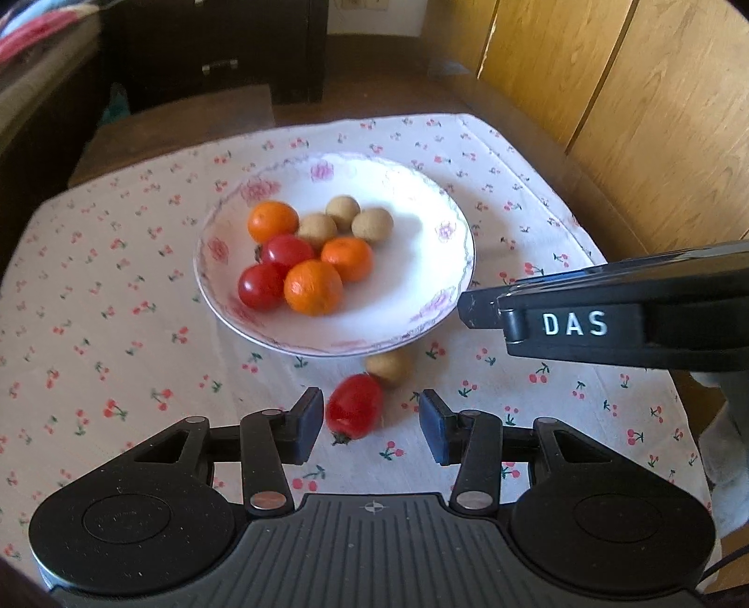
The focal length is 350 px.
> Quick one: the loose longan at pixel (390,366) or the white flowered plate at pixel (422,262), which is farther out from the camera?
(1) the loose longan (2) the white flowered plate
2
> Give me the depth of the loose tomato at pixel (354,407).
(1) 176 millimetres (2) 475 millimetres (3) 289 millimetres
1
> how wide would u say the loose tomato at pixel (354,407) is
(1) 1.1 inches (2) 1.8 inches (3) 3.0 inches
1
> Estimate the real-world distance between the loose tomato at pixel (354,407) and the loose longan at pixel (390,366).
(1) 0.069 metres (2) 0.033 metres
2
